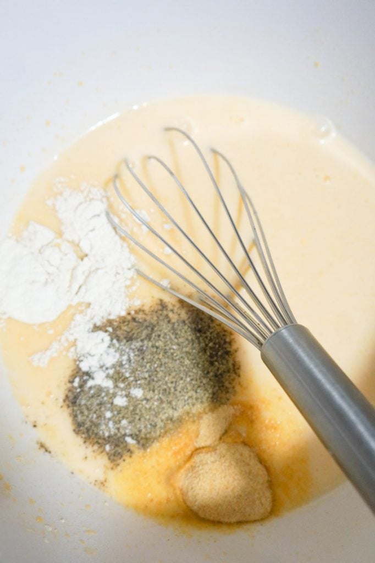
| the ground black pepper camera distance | 0.38 m. |
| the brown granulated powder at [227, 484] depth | 0.36 m. |
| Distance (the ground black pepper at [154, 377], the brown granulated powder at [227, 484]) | 0.07 m. |
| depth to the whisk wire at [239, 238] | 0.36 m. |
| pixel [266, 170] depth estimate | 0.42 m. |
